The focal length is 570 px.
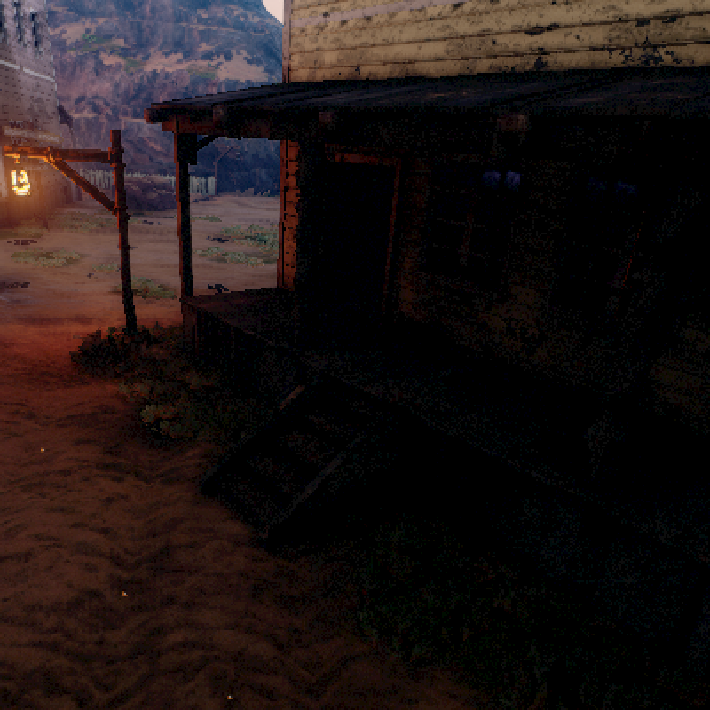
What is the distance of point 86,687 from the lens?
11.6 feet

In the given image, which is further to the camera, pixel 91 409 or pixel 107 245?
pixel 107 245

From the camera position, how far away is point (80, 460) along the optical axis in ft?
20.5

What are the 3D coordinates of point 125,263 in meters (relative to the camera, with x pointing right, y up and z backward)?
(-3.90, 1.48, -9.72)

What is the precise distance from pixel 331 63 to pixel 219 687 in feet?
26.9

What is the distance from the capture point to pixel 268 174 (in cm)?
3730

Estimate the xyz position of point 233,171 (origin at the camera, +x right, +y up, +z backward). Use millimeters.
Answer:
(-7612, 11111, -36455)

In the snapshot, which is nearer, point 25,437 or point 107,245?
point 25,437

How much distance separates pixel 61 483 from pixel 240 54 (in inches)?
1881

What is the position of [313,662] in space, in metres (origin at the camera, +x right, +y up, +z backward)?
(-0.31, -2.25, -3.90)

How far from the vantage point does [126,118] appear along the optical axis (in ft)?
128

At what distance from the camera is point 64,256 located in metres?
16.3

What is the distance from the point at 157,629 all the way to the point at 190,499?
170 centimetres

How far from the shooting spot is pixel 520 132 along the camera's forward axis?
408 centimetres

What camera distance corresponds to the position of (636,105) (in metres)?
3.58

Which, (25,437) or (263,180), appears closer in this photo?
(25,437)

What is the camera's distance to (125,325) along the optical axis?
10.6 meters

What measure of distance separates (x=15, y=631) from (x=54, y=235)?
17511 millimetres

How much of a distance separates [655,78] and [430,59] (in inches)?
130

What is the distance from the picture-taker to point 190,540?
507 centimetres

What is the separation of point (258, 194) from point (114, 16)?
26958 millimetres

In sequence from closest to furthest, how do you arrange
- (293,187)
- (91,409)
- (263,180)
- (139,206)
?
(91,409) < (293,187) < (139,206) < (263,180)

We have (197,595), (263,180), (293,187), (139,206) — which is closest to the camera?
(197,595)
